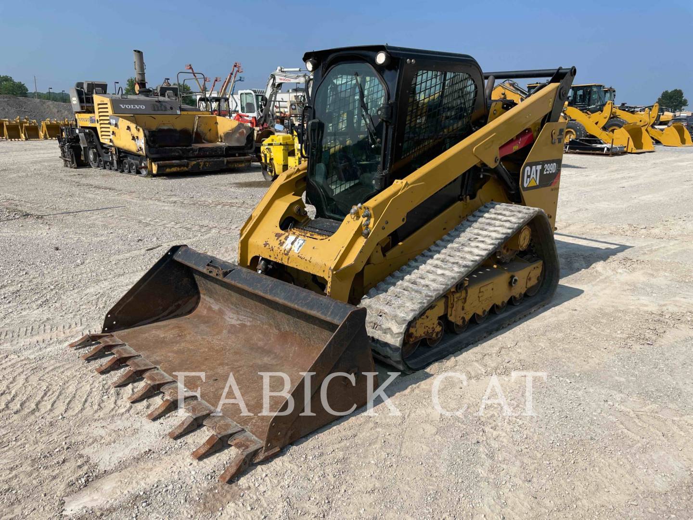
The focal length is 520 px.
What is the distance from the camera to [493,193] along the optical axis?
495 cm

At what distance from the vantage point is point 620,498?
2.48 metres

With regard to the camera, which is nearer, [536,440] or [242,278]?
[536,440]

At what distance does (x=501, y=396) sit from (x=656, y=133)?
81.4 feet

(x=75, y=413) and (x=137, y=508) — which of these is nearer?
(x=137, y=508)

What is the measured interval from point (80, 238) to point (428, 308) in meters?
5.62

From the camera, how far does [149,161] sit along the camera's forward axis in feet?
43.5

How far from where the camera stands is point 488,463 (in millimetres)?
2723

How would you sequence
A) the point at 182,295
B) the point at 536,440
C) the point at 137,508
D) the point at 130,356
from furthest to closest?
the point at 182,295 → the point at 130,356 → the point at 536,440 → the point at 137,508

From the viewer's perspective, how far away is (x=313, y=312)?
3.19 metres

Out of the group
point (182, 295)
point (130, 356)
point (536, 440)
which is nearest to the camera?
point (536, 440)

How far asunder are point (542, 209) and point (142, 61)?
51.1ft

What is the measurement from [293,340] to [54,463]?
1.56m

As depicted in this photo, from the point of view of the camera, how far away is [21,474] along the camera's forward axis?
8.63ft

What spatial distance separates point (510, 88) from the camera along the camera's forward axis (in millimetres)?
8445

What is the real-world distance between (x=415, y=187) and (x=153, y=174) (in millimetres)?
11158

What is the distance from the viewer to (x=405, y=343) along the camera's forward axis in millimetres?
3570

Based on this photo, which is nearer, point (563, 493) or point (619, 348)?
point (563, 493)

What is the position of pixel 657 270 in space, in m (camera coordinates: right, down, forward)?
(3.56, 0.12, 6.02)

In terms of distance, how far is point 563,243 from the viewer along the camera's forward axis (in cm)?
721

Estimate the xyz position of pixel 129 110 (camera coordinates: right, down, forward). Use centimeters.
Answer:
(-580, -399, 1398)

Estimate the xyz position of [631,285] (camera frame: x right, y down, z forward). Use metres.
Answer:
(3.01, 0.27, 5.54)

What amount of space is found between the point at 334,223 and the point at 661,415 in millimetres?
2604
